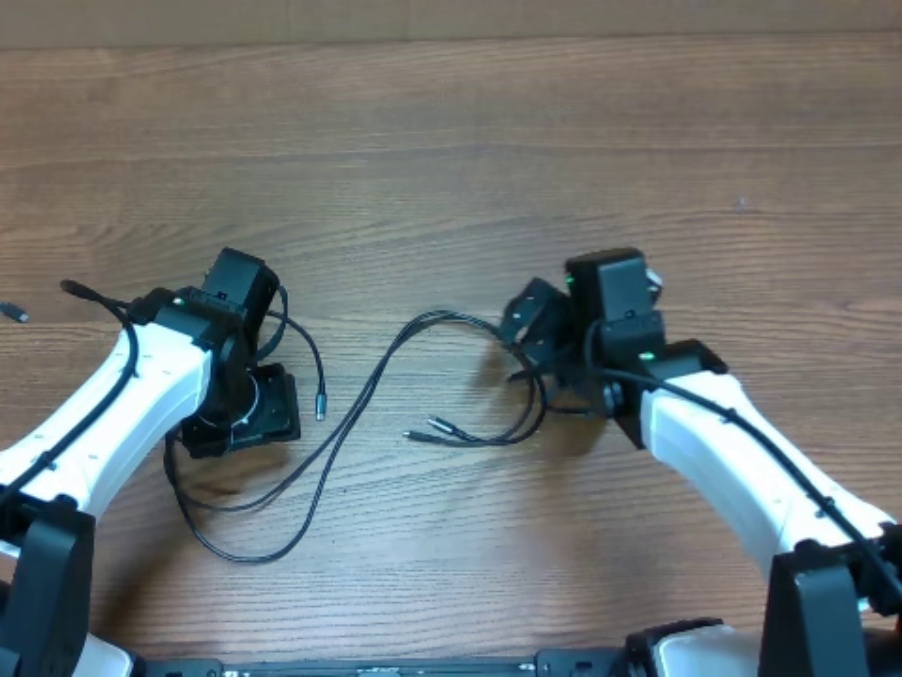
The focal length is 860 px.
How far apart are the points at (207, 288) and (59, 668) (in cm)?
31.7
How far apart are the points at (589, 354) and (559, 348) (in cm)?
6.7
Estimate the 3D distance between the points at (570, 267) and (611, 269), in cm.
4.1
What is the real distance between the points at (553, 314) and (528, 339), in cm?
3.2
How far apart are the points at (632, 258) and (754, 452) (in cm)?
19.8
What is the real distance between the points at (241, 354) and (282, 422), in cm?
13.5
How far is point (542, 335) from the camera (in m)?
0.796
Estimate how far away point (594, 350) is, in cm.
70.6
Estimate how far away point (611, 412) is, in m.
0.633
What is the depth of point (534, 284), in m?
0.809
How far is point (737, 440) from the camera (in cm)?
53.1
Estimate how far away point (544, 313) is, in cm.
79.3
